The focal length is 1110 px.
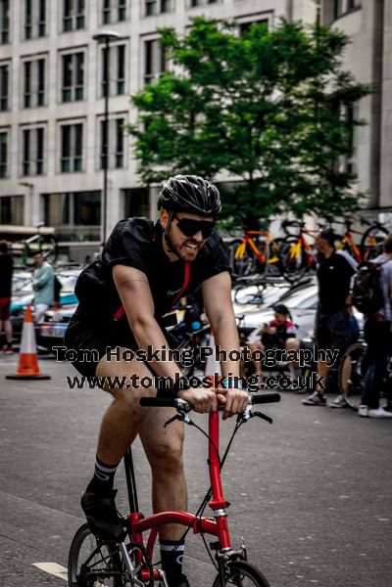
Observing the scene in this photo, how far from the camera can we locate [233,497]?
732cm

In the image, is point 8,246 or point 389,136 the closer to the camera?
point 8,246

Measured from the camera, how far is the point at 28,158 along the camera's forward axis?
59.5m

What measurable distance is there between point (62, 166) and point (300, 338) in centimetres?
4335

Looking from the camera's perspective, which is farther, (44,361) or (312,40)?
(312,40)

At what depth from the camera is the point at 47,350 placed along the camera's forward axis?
21250 millimetres

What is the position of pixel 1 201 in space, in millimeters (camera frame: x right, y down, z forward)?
(-10640, -5066, 60812)

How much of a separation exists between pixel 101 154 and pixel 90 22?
22.5 ft

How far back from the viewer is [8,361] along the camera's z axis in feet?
62.0

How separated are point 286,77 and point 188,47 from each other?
125 inches

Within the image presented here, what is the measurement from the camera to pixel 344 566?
548 centimetres

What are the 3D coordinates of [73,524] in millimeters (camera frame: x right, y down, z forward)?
(-691, 1303, 6250)

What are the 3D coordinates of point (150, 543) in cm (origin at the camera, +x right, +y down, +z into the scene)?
(-17, 93, 413)

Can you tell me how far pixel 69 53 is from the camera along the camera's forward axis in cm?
5731

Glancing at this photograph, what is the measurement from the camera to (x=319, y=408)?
12805mm

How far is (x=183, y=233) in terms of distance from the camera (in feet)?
13.1

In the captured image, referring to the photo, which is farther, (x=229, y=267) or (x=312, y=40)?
(x=312, y=40)

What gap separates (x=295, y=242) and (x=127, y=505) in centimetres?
1819

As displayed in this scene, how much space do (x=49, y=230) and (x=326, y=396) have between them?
98.5ft

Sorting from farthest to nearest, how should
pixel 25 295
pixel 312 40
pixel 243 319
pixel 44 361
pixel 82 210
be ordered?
pixel 82 210
pixel 312 40
pixel 25 295
pixel 44 361
pixel 243 319

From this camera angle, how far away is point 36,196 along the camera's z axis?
5862 centimetres

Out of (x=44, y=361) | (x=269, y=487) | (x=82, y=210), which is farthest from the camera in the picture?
(x=82, y=210)

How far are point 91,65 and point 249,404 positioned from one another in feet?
176
